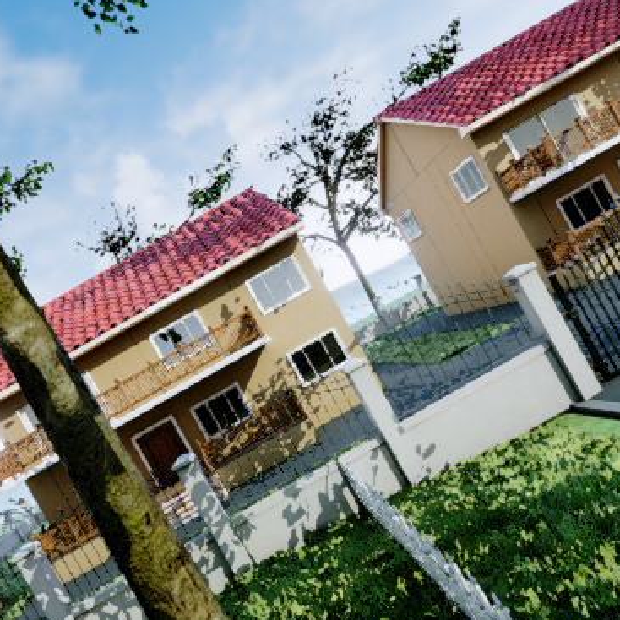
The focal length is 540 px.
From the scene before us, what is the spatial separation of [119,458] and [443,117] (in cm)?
1978

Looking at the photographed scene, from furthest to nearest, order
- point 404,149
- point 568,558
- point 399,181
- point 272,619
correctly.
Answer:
point 399,181 > point 404,149 > point 272,619 > point 568,558

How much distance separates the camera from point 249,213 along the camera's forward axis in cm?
2217

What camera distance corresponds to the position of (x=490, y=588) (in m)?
5.58

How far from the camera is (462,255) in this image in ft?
86.3

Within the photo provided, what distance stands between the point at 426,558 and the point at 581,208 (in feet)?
63.1

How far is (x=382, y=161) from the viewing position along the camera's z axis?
28460 millimetres

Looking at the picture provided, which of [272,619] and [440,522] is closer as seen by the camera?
[272,619]

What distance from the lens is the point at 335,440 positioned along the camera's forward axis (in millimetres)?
16324

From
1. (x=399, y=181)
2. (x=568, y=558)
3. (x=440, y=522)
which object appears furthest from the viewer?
(x=399, y=181)

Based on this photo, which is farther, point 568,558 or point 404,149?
point 404,149

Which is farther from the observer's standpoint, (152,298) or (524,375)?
(152,298)

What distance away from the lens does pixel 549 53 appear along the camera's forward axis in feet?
76.2

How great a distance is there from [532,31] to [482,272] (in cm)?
1080

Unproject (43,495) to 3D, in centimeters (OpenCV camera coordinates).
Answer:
(-967, 671, 1775)

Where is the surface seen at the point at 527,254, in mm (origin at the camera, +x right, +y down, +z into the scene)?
(7817, -1891, 21764)

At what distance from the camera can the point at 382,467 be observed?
944 cm

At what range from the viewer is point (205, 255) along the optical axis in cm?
1995

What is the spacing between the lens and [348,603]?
6.33 metres

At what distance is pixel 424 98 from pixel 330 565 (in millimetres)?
21750

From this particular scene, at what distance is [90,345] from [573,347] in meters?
14.5

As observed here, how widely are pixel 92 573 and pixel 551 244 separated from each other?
1881 cm

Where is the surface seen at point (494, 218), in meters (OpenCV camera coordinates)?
(6.83, -3.33, 22.58)
